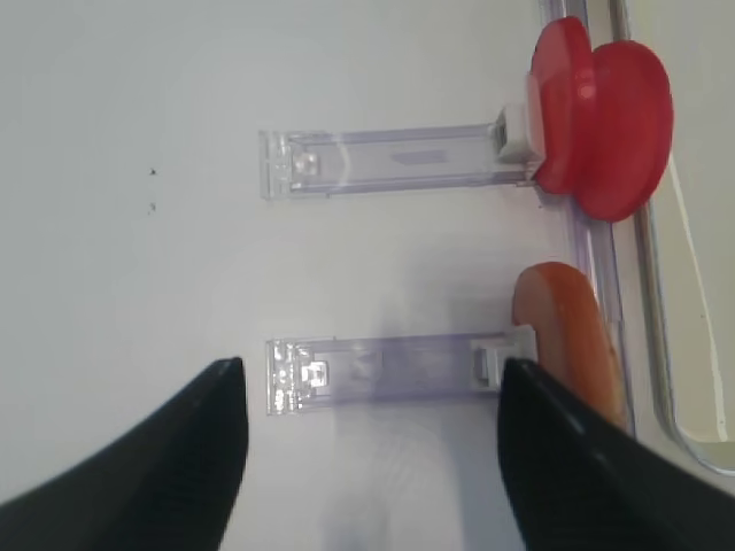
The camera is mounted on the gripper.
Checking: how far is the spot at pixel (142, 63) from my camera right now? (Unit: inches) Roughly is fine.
13
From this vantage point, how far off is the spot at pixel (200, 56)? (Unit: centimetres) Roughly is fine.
33
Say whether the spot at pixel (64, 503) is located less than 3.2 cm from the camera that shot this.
no
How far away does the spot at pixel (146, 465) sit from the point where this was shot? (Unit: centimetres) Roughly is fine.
8
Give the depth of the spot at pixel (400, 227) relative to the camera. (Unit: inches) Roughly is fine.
12
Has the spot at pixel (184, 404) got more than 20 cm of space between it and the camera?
no
